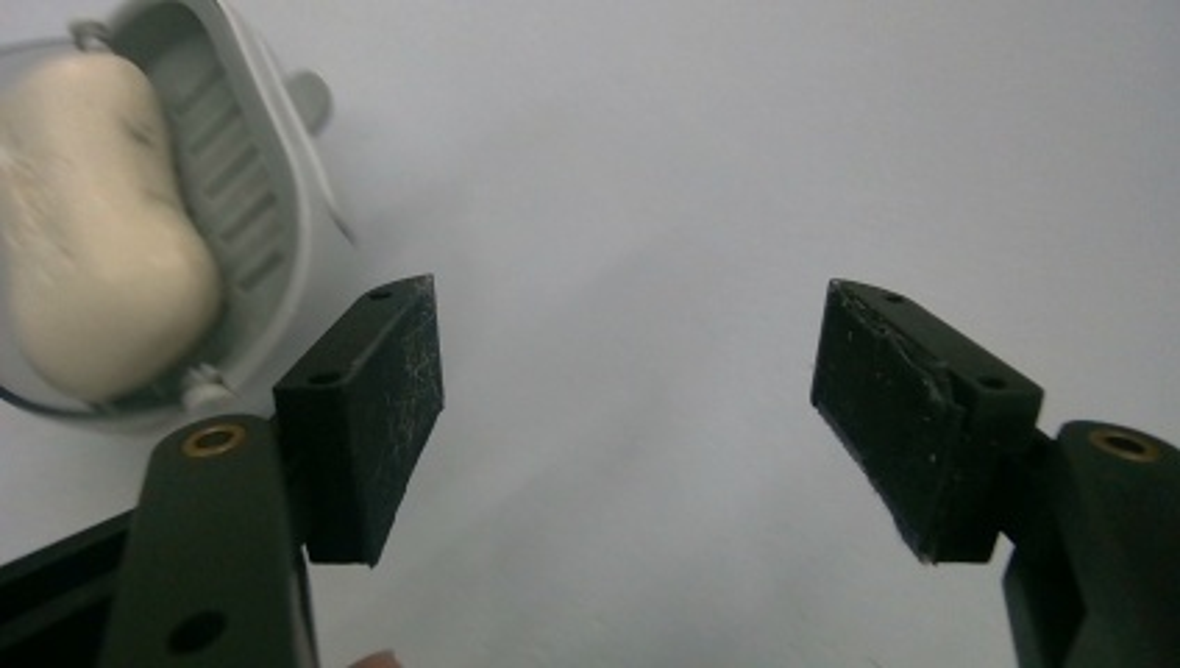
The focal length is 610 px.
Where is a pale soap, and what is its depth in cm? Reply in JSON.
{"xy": [98, 229], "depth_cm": 13.3}
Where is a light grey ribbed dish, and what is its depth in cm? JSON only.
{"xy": [282, 210], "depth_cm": 15.8}
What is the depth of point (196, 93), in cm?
17.1
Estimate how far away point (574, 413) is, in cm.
18.3
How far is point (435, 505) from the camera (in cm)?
17.1
